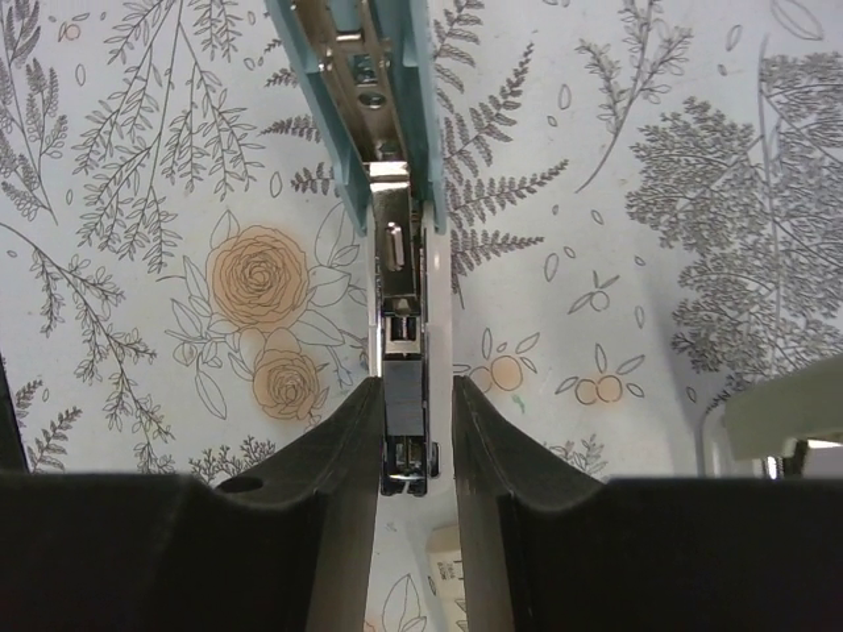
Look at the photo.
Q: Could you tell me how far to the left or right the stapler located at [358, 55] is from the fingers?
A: 0.011 m to the left
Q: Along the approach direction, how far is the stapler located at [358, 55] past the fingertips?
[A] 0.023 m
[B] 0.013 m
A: [A]
